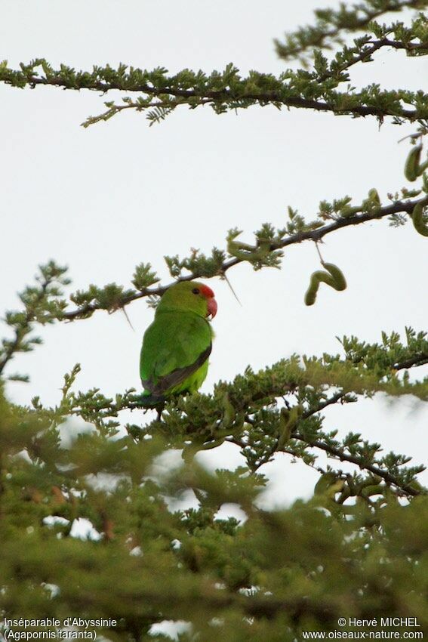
<question>distance the seed pod @ (287, 424) and the curved green seed pod @ (327, 279)
Give it in centimetres. A rough figure will do.</question>
<answer>About 18 centimeters.</answer>
<question>how big is the curved green seed pod @ (327, 279) lengthwise
Give it in centimetres. A rough figure will do.</question>
<answer>About 5 centimeters.</answer>
<question>Across, is the seed pod @ (287, 424) bigger than 3 centimeters? (yes/no)</question>
<answer>No.</answer>
